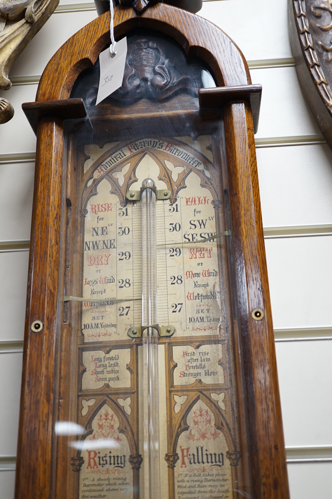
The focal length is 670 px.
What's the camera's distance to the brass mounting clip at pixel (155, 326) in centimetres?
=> 59 centimeters
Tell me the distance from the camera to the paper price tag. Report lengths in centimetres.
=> 64 centimeters
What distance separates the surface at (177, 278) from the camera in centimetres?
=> 60 centimeters
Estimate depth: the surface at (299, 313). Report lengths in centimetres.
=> 66 centimeters
